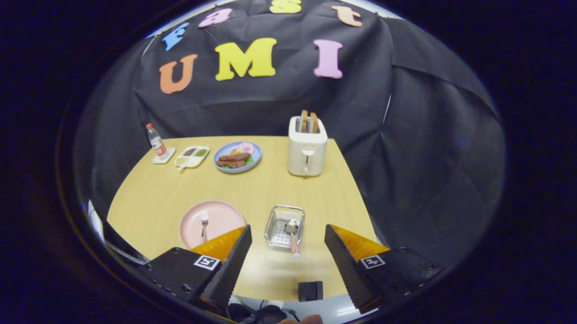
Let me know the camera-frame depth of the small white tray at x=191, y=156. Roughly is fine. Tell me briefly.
Looks like 22 in.

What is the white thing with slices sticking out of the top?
It is a toaster with bread in it.

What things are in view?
Toaster, plates, food, bottle, divided dish, wire basket, fork, table, letters, black cloth, gripper

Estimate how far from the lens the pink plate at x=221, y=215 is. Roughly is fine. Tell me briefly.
It's 14 in away.

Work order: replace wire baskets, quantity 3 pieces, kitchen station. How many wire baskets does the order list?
The order lists 3 pieces.

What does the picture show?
A gripper reaches over a light wooden table set with plates of food, a toaster and a wire basket, with colorful letters hanging on a black cloth behind it.

